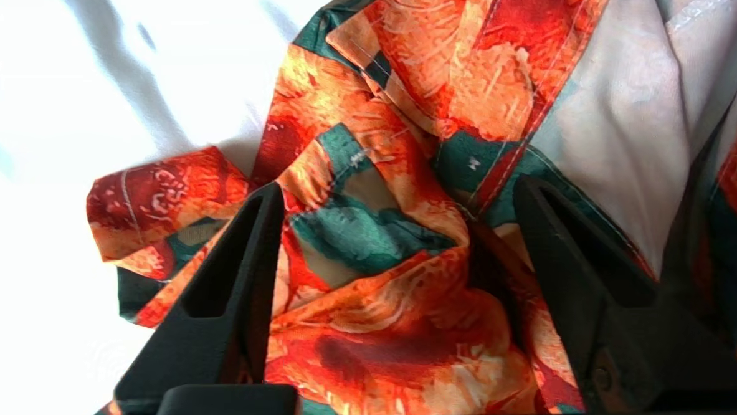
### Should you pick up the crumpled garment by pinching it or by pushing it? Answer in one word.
Pinching

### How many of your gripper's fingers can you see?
You can see two gripper fingers.

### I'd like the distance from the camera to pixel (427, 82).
15.8cm

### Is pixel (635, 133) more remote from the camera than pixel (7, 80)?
Nope

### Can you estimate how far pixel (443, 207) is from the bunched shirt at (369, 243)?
2.7cm

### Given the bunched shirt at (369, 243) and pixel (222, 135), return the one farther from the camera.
Pixel (222, 135)

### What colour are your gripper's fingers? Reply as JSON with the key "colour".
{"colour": "black"}

